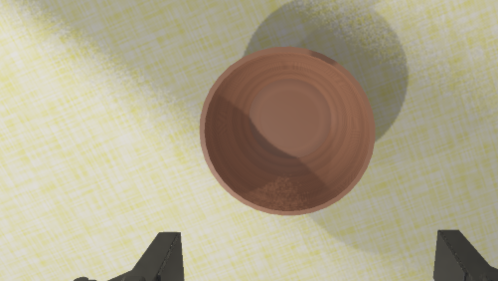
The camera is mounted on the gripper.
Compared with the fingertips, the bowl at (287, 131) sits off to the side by 0.9 cm to the left.
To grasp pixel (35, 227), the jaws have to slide left.
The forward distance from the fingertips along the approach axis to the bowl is 13.2 cm.
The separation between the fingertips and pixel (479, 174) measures 17.8 cm.
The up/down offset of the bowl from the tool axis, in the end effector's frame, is 0.9 cm up.
